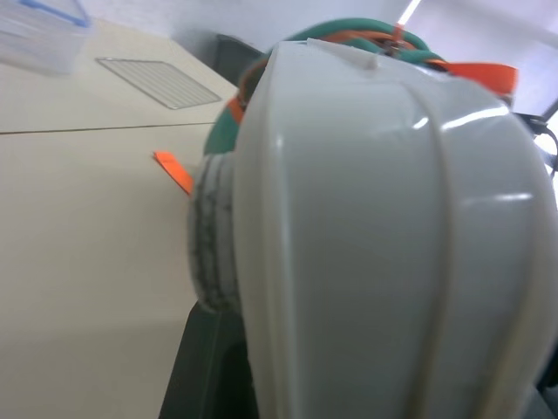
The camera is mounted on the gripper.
1. What depth would a depth sensor at the camera report for the glossy white rounded plastic box seen at column 384, row 262?
(a) 2.8 centimeters (b) 9.6 centimeters (c) 5.2 centimeters
(c) 5.2 centimeters
2. What depth would a depth sensor at the camera report for the spot at pixel column 278, row 95?
(a) 12.6 centimeters (b) 6.7 centimeters
(b) 6.7 centimeters
3. What depth would a depth sensor at the camera report for the spot at pixel column 220, row 175?
(a) 12.2 centimeters (b) 24.0 centimeters (c) 6.1 centimeters (d) 47.5 centimeters
(c) 6.1 centimeters
4. What depth would a depth sensor at the camera report for the spot at pixel column 336, row 62?
(a) 5.3 centimeters (b) 8.5 centimeters
(b) 8.5 centimeters
5. What depth would a depth sensor at the camera report for the spot at pixel column 365, row 133?
(a) 5.8 centimeters (b) 3.2 centimeters (c) 10.6 centimeters
(a) 5.8 centimeters
